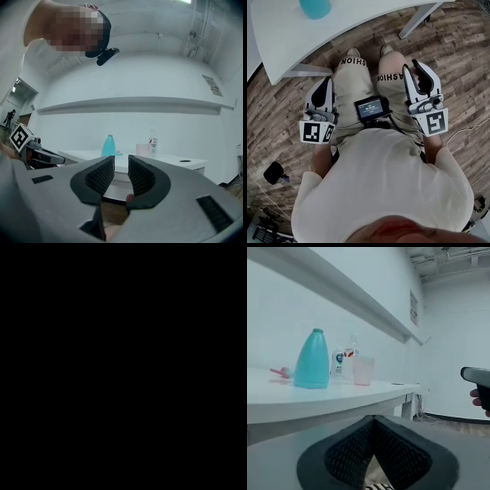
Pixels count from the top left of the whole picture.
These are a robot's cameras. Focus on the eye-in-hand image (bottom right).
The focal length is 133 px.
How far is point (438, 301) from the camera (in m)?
2.697
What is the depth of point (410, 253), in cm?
218.5
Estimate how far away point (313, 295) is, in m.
0.878
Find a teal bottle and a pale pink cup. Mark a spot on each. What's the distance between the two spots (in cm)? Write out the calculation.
Teal bottle: at (312, 361), depth ≈ 28.0 cm
Pale pink cup: at (364, 371), depth ≈ 44.4 cm
Difference across the image ≈ 11.7 cm
Depth difference = 44.4 − 28.0 = 16.4 cm
Total distance = √(difference across the image² + depth difference²) = √(11.7² + 16.4²) = 20.1 cm
